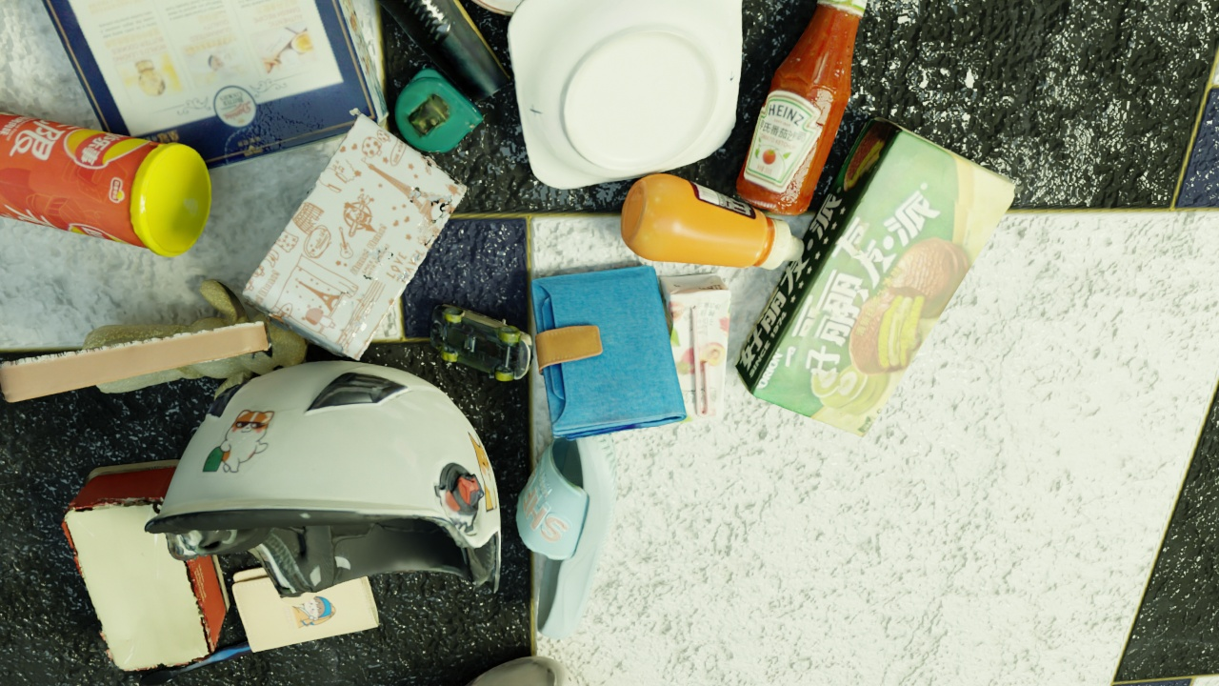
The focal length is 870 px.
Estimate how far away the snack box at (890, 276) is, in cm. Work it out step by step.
Edge pixels: (947, 149), (796, 411)
True size: about 24.6 cm
Size in the image = sqrt((947 - 796)^2 + (411 - 149)^2) = 302 px
Distance from the camera = focal length * true size / size in the image = 870 * 24.6 / 302 = 70.9 cm
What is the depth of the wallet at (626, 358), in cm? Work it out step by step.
Edge pixels: (595, 272), (619, 431)
True size: about 12.5 cm
Size in the image = sqrt((619 - 595)^2 + (431 - 272)^2) = 161 px
Distance from the camera = focal length * true size / size in the image = 870 * 12.5 / 161 = 67.5 cm
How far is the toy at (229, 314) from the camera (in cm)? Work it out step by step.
Edge pixels: (100, 390), (274, 323)
True size: about 14.2 cm
Size in the image = sqrt((274 - 100)^2 + (390 - 323)^2) = 186 px
Distance from the camera = focal length * true size / size in the image = 870 * 14.2 / 186 = 66.4 cm
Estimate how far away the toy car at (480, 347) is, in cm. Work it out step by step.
Edge pixels: (431, 325), (530, 362)
True size: about 8.3 cm
Size in the image = sqrt((530 - 431)^2 + (362 - 325)^2) = 106 px
Distance from the camera = focal length * true size / size in the image = 870 * 8.3 / 106 = 68.1 cm
